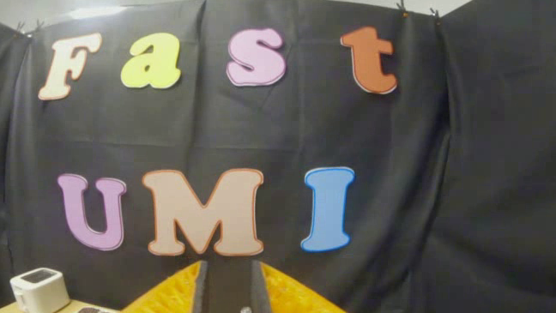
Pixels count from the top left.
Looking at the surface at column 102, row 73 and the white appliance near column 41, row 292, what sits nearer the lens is the white appliance near column 41, row 292.
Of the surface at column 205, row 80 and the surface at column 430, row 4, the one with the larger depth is the surface at column 430, row 4.
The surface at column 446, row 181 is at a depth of 82.7 cm.
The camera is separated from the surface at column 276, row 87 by 85.5 cm.
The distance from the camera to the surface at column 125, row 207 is 75.6 cm.
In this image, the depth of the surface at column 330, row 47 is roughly 89.8 cm.
